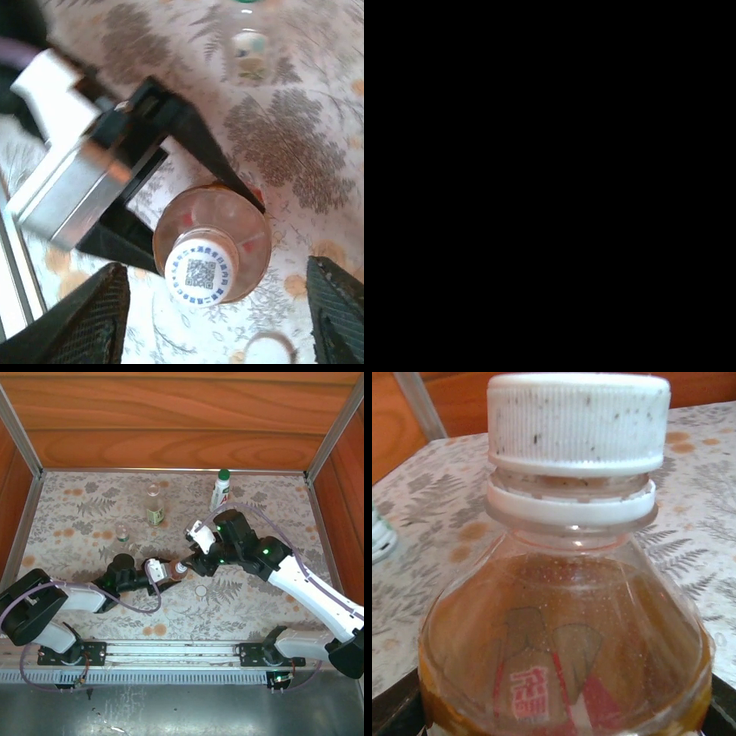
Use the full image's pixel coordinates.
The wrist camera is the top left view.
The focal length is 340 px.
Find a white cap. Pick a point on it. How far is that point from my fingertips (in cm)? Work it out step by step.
Where the fingertips would meet: at (217, 275), depth ≈ 9.6 cm
White cap: at (266, 353), depth ≈ 28.6 cm
Ahead = object depth − fingertip depth = 28.6 − 9.6 = 19.0 cm
Right of the fingertips ≈ 4.5 cm
Down from the fingertips ≈ 13.1 cm
Distance = √(ahead² + right² + down²) = √(19.0² + 4.5² + 13.1²) = 23.5 cm
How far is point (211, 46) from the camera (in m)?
0.410
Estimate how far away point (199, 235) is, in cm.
14.0
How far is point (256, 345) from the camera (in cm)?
28.9
